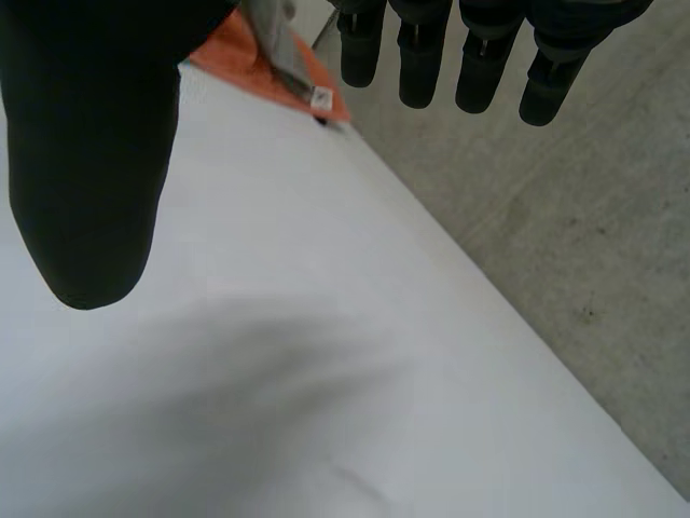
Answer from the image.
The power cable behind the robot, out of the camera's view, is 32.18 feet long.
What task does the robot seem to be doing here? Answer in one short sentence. The robot seems to be holding its hand over a white surface, perhaps to handle the orange fabric-like item near its edge.
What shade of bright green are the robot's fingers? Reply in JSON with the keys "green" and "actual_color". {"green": false, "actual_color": "black"}
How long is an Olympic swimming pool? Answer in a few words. 50 metres
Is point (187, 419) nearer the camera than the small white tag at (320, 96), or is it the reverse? Point (187, 419).
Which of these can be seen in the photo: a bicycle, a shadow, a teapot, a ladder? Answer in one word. Shadow
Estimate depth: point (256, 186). 39.9 cm.
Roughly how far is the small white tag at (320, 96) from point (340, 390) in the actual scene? 57.0 cm.
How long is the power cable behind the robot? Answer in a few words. 32.18 feet
